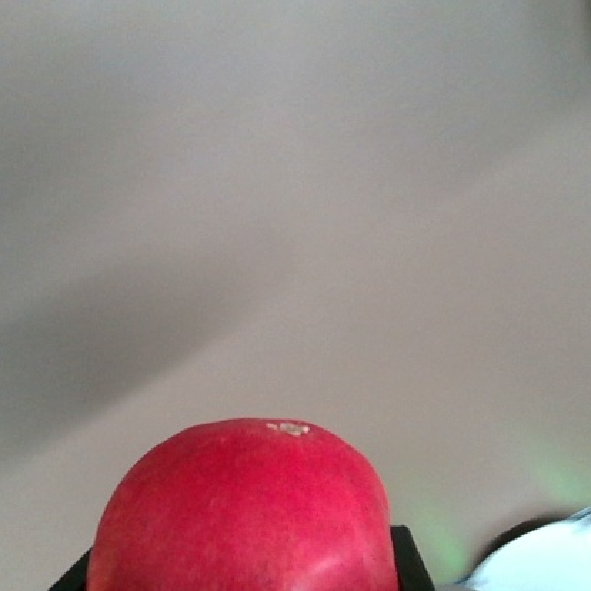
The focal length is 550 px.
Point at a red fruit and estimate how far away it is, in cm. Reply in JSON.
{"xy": [240, 570], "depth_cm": 10.4}
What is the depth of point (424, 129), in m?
0.302
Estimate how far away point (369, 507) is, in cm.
12.5
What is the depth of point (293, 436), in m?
0.133
